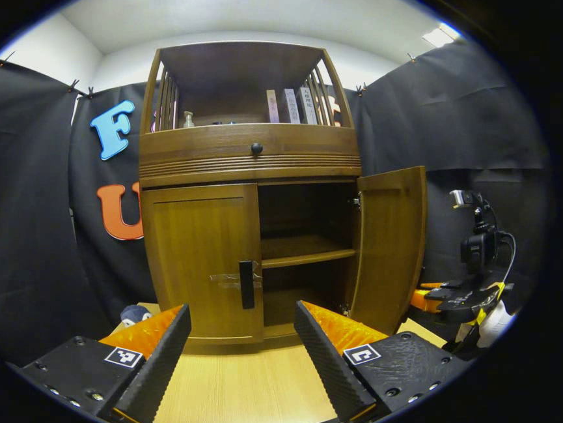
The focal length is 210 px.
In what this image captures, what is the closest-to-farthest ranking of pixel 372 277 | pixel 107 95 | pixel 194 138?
pixel 194 138 → pixel 372 277 → pixel 107 95

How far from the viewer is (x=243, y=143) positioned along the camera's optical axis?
0.426m

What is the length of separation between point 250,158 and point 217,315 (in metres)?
0.431

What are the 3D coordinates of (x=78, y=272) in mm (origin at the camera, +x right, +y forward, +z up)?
(-886, 552, -317)

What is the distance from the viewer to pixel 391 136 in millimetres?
1063

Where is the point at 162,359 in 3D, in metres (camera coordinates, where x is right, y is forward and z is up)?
(-0.055, 0.066, -0.085)

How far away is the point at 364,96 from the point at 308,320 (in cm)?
155.7

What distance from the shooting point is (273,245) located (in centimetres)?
64.4

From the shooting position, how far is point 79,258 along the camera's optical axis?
0.574 m

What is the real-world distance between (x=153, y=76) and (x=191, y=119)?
31.6 cm

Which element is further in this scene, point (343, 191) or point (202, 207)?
point (343, 191)

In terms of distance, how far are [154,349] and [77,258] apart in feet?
3.210

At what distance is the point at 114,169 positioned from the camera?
0.717m

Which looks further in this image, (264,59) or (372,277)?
(264,59)

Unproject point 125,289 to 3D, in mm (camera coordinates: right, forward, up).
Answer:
(-745, 744, -441)

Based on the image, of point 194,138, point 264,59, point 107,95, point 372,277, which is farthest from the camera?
point 107,95

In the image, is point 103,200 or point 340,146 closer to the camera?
point 340,146

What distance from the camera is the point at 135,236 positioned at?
0.761 meters

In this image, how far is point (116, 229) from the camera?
72.4 cm

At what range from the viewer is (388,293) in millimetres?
385

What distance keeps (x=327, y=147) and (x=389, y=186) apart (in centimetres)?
17.8

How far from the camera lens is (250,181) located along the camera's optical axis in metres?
0.436

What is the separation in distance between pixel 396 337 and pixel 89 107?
1.373m
